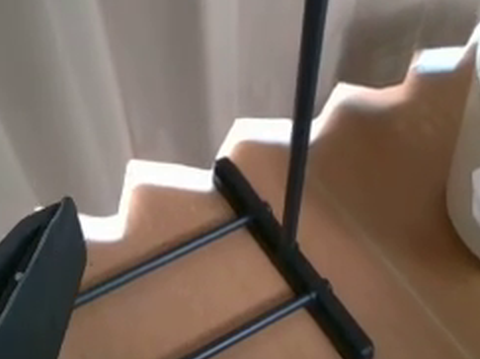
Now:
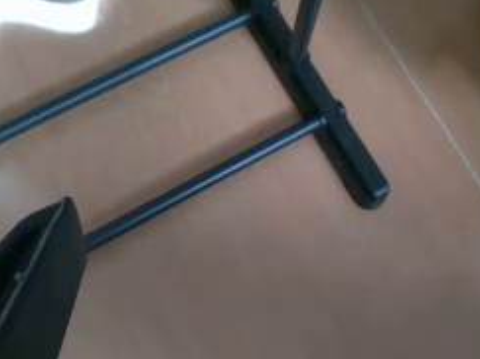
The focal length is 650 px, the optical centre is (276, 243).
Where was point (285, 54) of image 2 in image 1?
[278, 245]
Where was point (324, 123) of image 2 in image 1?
[314, 296]
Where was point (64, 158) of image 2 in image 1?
[94, 337]
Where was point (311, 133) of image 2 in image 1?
[303, 306]
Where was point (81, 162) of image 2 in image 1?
[109, 340]
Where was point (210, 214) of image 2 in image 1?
out of view
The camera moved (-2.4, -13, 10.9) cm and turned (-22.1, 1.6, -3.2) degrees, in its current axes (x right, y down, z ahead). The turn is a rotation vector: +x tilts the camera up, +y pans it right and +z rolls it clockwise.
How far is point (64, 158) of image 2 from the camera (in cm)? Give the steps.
Match in image 1: (94, 337)
Lens distortion: small
Without the rotation = (94, 337) rotated by (22.1, -1.6, 3.2) degrees = (72, 71)
Shift in y = 71 − 158 = -87 px
Pixels from centre = 71 − 243 = -172 px
Depth = (focal length × move down − pixels from centre × move ahead) ÷ shift = (650 × (-13) − (-172) × 10.9) ÷ (-87) = (-8450 − (-1874.8)) ÷ (-87) = -6575.2 ÷ (-87) = 75.6 cm
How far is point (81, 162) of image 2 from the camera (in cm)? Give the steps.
Match in image 1: (109, 340)
Lens distortion: small
Without the rotation = (109, 340) rotated by (22.1, -1.6, 3.2) degrees = (88, 75)
Shift in y = 75 − 162 = -87 px
Pixels from centre = 75 − 243 = -168 px
Depth = (focal length × move down − pixels from centre × move ahead) ÷ shift = (650 × (-13) − (-168) × 10.9) ÷ (-87) = (-8450 − (-1831.2)) ÷ (-87) = -6618.8 ÷ (-87) = 76.1 cm
